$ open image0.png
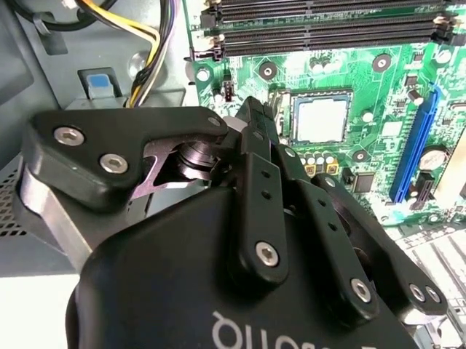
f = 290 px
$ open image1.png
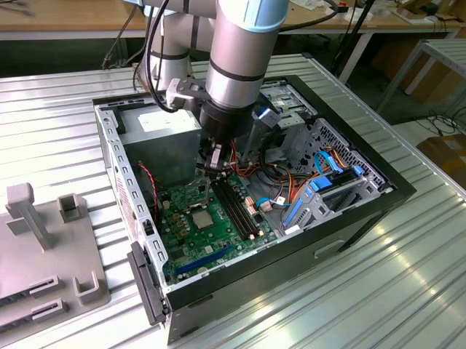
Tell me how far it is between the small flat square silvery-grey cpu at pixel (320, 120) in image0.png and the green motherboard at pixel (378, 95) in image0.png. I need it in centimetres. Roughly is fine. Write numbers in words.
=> four centimetres
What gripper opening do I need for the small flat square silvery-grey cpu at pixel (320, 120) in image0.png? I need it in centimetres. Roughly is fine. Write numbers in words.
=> four centimetres
